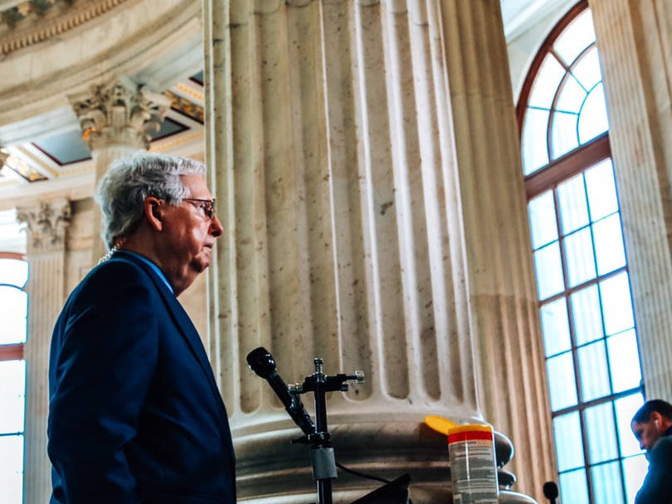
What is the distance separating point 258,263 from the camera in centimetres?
319

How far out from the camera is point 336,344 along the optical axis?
3055 mm

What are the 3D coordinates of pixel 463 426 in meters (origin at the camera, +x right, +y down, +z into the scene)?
(0.36, 0.49, 2.92)

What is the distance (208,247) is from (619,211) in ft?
34.0

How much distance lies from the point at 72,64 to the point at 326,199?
39.6ft

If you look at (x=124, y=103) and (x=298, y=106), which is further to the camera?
(x=124, y=103)

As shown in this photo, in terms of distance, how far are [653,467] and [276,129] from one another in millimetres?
2575

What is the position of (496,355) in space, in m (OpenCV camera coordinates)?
(0.90, 0.59, 5.87)

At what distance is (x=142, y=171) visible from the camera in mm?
2601

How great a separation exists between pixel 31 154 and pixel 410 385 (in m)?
15.1

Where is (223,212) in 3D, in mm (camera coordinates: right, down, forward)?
(-357, -125, 3372)

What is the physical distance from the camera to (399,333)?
10.3 ft

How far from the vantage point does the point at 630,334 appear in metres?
12.9

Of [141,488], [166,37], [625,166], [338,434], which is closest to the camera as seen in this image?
[141,488]

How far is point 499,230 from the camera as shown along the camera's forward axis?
6.36 metres

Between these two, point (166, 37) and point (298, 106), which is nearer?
point (298, 106)

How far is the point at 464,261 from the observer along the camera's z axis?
132 inches

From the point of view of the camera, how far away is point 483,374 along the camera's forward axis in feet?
18.5

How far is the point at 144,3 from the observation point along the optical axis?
45.7ft

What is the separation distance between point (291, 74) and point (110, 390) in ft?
5.26

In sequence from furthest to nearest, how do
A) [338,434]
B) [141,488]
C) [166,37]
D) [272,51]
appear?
[166,37] → [272,51] → [338,434] → [141,488]

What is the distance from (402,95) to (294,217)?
0.60 m
